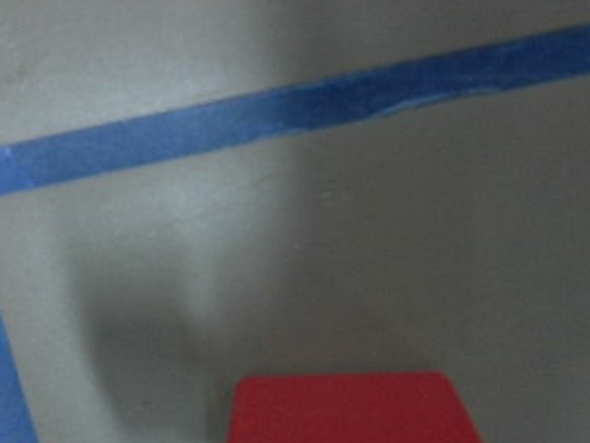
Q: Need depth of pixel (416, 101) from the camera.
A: 152 mm
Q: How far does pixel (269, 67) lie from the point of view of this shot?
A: 149 mm
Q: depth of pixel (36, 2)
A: 144 mm
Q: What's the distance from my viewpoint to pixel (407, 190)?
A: 156 mm
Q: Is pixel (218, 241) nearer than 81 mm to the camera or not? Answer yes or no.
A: no
